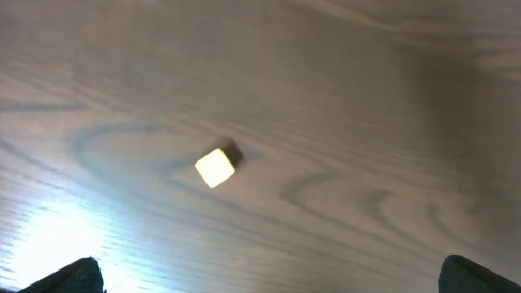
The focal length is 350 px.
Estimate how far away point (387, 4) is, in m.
0.42
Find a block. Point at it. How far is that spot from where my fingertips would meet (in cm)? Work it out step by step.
Where the fingertips would meet: at (264, 284), depth: about 9.5 cm
Block: at (215, 167), depth: about 35.1 cm
Forward = object depth - fingertip depth = 35.1 - 9.5 = 25.6 cm
Right of the fingertips: about -5.0 cm
Down from the fingertips: about -2.4 cm
Distance = sqrt(forward^2 + right^2 + down^2) = sqrt(25.6^2 + (-5.0)^2 + (-2.4)^2) = 26.2 cm
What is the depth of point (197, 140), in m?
0.38
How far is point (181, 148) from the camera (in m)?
0.38
